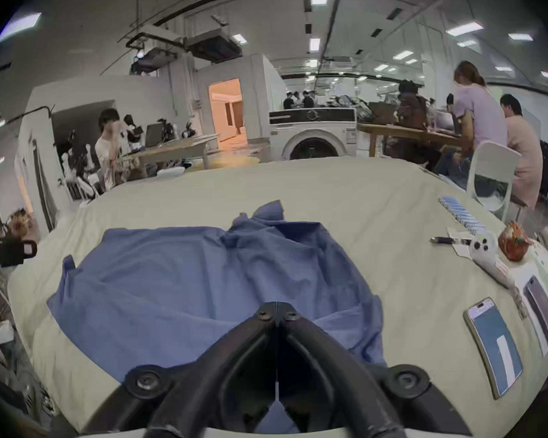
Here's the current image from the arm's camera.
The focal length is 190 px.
<question>Tell me how far into the scene the surface at (x=186, y=355) sits, measured from the camera.</question>
<answer>0.162 m.</answer>
<question>camera to the surface at (x=288, y=195) longer than camera to the surface at (x=162, y=252)? Yes or no?</question>
<answer>Yes.</answer>
<question>Tell me how far into the scene the surface at (x=234, y=78) sits, measured from the camera.</question>
<answer>4.774 m.</answer>
<question>Which is closest to the camera between the surface at (x=164, y=117) and the surface at (x=427, y=317)?</question>
<answer>The surface at (x=427, y=317).</answer>
<question>What's the depth of the surface at (x=278, y=269) in this frame?</question>
<answer>0.243 m.</answer>
